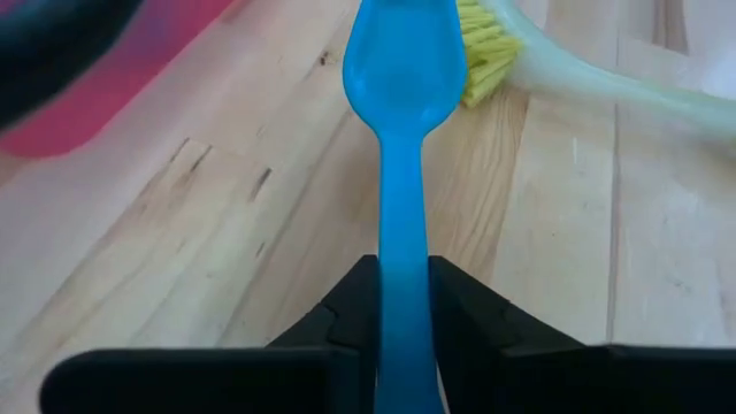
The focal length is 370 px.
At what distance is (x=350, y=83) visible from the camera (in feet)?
0.403

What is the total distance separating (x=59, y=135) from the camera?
13.3cm

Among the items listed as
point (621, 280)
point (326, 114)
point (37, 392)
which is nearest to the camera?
point (37, 392)

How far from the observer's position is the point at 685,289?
0.452 feet

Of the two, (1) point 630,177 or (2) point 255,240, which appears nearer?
(2) point 255,240

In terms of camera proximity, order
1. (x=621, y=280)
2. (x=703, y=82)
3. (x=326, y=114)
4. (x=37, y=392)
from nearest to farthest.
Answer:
(x=37, y=392), (x=621, y=280), (x=326, y=114), (x=703, y=82)

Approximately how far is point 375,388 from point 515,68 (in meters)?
0.163

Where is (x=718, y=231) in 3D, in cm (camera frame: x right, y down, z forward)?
(14.4, 0.9, 15.3)

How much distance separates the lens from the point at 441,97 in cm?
12.2

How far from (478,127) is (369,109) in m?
0.068

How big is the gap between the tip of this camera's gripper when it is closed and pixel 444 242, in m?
0.033

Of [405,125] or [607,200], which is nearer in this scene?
[405,125]

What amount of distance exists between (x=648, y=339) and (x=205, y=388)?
14.6 cm

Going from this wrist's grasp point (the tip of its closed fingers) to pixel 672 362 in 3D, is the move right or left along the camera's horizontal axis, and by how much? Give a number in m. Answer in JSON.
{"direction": "right", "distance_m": 0.019}

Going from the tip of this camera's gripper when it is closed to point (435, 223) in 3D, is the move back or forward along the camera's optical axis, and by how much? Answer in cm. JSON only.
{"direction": "forward", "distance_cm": 3.1}

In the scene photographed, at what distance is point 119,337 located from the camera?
108mm

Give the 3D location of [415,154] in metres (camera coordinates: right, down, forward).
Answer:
(0.014, -0.017, 0.116)

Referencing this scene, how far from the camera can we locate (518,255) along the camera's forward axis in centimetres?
13.7

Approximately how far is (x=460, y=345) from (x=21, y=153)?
16.4cm

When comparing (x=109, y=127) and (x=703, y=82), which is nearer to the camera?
(x=109, y=127)

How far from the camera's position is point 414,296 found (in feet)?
0.299

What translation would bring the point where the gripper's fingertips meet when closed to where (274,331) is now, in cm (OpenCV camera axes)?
(-4.0, 1.8, 0.4)

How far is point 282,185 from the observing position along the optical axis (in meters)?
0.141

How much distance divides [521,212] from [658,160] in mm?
80

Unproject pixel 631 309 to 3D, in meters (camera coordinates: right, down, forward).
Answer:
(0.093, 0.035, 0.131)

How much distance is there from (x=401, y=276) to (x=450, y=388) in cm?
2.7

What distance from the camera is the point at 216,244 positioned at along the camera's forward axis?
0.126 metres
